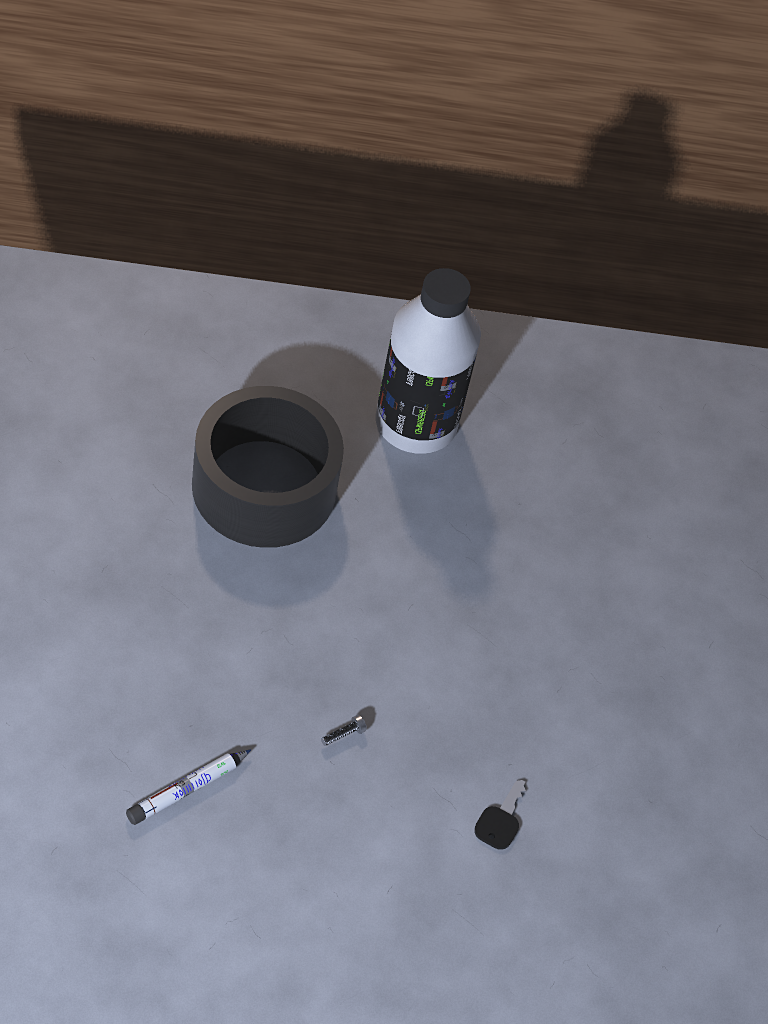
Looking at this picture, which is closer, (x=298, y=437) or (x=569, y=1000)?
(x=569, y=1000)

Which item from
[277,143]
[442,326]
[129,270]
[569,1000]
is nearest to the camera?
[569,1000]

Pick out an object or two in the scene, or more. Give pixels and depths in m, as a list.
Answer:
- pen (184, 787): 1.209 m
- bolt (345, 730): 1.247 m

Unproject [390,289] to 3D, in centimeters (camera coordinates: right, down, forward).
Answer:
(0.6, -21.0, 193.3)

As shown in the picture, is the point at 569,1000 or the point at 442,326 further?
the point at 442,326

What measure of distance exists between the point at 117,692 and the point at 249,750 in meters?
0.090

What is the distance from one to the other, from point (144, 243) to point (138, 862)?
85.0cm

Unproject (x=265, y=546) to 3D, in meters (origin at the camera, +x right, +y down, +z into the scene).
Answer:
(-0.077, 0.022, 1.323)

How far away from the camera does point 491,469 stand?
1383 mm

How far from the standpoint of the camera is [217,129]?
1778 millimetres

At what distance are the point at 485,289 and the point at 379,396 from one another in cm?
57.1

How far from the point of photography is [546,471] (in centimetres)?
138.8

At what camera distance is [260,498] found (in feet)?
4.223

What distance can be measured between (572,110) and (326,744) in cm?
71.3

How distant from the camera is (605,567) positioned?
1.349 metres

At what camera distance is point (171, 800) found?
120.6 cm

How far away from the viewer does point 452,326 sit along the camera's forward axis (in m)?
1.294

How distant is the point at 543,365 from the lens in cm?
144.0
